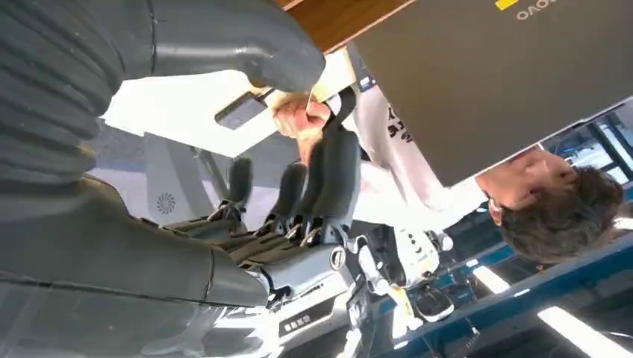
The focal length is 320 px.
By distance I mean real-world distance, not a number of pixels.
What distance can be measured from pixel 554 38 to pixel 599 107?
7.8cm

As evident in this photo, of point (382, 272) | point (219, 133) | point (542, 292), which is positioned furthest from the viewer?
point (542, 292)

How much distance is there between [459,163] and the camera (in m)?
0.297

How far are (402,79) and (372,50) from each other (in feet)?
0.174

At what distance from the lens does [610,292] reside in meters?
3.130

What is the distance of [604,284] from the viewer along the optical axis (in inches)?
128.31

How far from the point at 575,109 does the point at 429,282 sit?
2013 mm

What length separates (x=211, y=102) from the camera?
441mm

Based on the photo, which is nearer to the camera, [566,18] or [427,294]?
[566,18]

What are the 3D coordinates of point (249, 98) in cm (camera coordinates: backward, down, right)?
(-47.0, -12.2, -9.9)

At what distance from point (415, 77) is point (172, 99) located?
0.283 meters

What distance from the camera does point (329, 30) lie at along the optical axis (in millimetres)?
204

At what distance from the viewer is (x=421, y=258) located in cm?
198.8

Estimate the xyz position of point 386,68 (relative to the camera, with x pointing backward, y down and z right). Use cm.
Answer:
(-34.9, -12.3, 7.5)

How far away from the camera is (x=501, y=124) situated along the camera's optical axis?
0.962 feet

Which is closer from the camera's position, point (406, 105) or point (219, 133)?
point (406, 105)

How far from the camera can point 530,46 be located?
0.303 meters

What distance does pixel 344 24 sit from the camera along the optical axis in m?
0.202

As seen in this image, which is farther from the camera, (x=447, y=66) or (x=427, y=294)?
(x=427, y=294)

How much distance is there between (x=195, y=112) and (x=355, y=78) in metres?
0.291

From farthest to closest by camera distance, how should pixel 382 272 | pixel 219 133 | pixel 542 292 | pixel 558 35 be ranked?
pixel 542 292 → pixel 382 272 → pixel 219 133 → pixel 558 35

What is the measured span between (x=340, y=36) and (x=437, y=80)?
0.164 m

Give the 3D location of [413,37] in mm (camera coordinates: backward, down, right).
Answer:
(-346, -155, 104)
